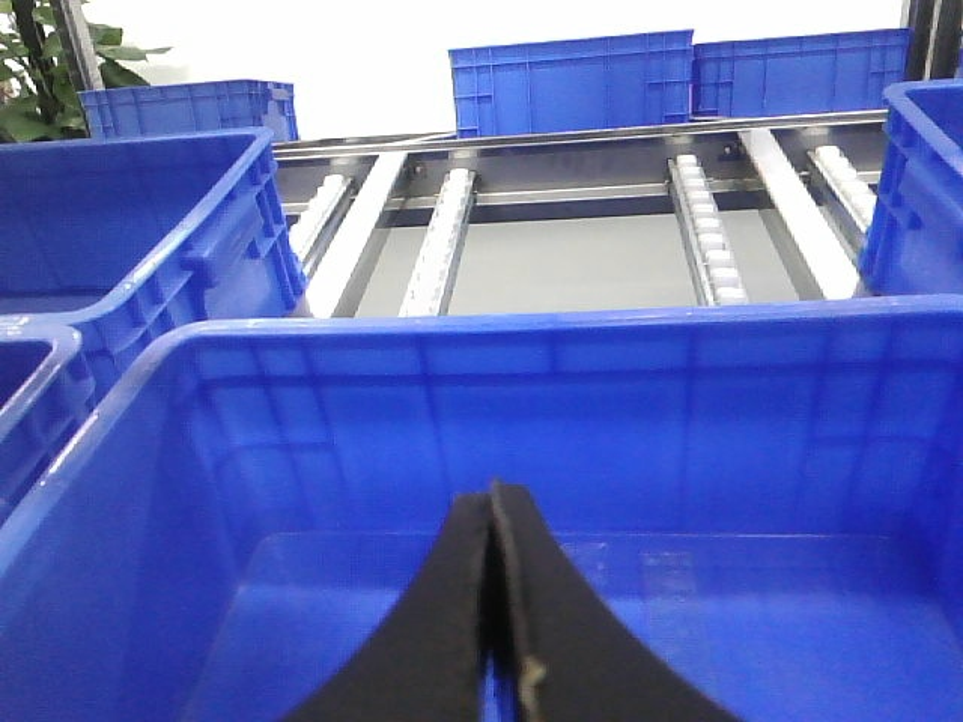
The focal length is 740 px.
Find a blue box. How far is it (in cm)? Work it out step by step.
Location: (620, 81)
Edges: (454, 95), (691, 75)
Apparent size = √((691 - 454)² + (95 - 75)²) = 238 px
True size ≈ 42.6 cm
Depth = focal length × true size / apparent size = 740 × 42.6 / 238 = 132.5 cm
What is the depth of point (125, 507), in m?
0.351
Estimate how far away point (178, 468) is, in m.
0.397
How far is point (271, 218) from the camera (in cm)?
66.9
